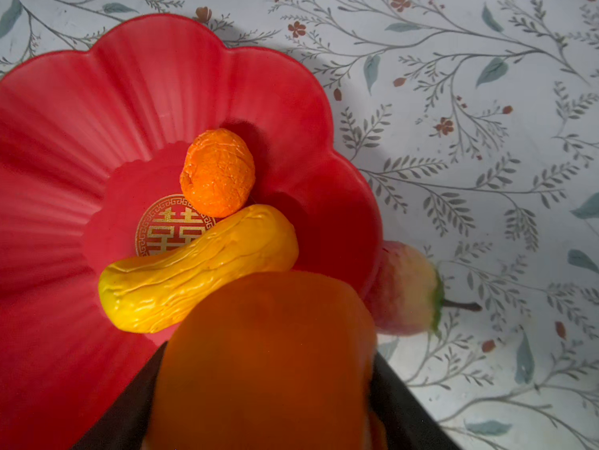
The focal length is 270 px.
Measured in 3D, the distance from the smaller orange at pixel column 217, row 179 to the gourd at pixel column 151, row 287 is 66 mm.
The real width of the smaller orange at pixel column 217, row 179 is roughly 44 mm.
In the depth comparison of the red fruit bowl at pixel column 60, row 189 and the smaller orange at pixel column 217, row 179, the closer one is the smaller orange.
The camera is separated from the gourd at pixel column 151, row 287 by 146 mm.
